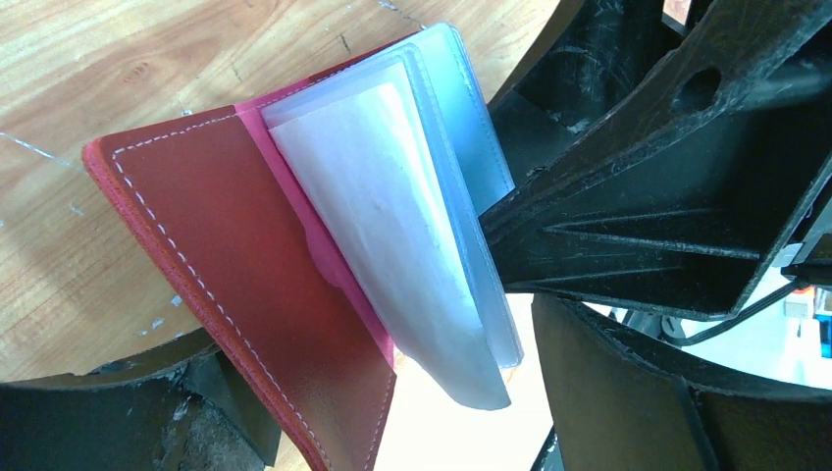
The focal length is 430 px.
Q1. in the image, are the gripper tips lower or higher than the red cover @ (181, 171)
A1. lower

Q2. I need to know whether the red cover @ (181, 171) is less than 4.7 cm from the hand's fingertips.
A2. no

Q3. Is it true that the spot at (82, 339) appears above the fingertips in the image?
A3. no

